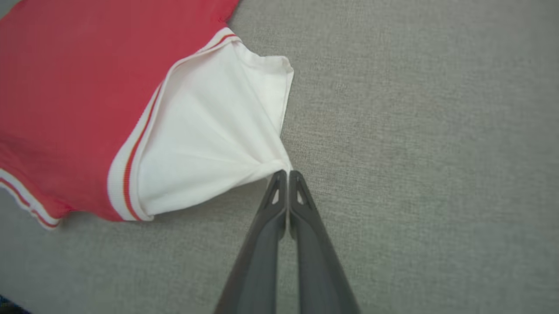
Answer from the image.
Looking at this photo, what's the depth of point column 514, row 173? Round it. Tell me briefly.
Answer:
Point column 514, row 173 has a depth from the camera of 0.13 m.
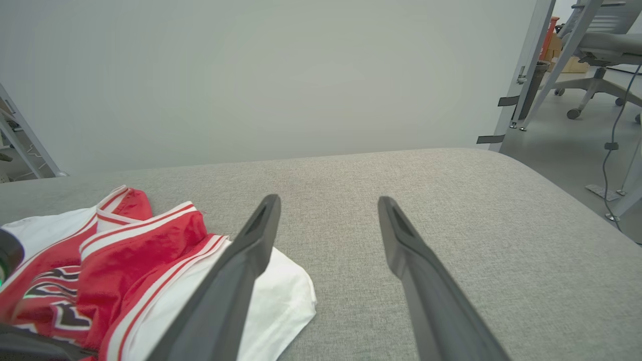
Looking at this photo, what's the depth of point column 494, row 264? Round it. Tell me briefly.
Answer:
Point column 494, row 264 has a depth from the camera of 0.21 m.
